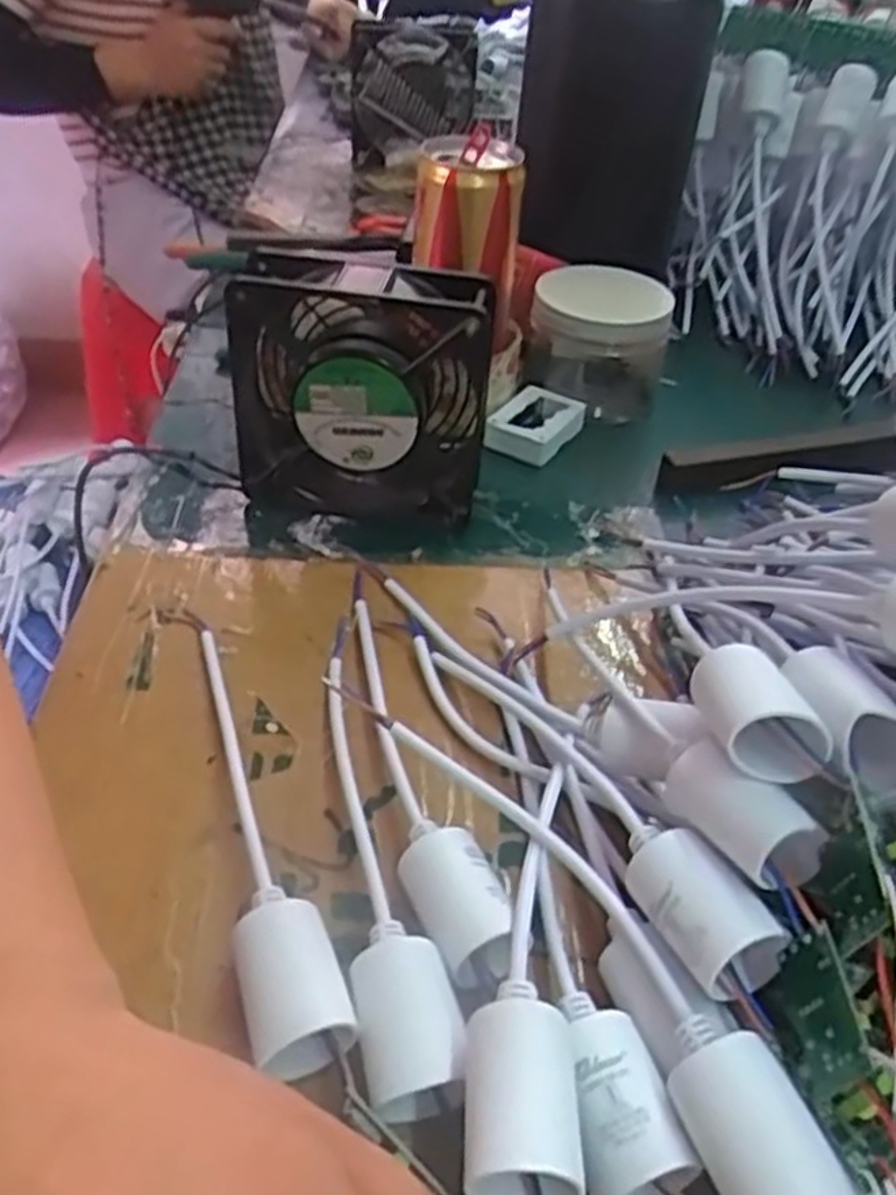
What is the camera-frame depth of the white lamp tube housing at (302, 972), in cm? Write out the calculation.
Opposite edges: (271, 886), (311, 1075)
Real size across the view ≈ 5.8 cm
Size in pixels = sqrt((311 - 271)^2 + (1075 - 886)^2) = 193 px
Focal length ≈ 940 px
Depth = focal length * real size / size in pixels = 940 * 5.8 / 193 = 28.2 cm
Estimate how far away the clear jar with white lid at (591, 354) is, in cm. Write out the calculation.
Opposite edges: (606, 265), (606, 423)
Real size across the view ≈ 9.7 cm
Size in pixels = 423 - 265 = 158 px
Depth = focal length * real size / size in pixels = 940 * 9.7 / 158 = 57.7 cm
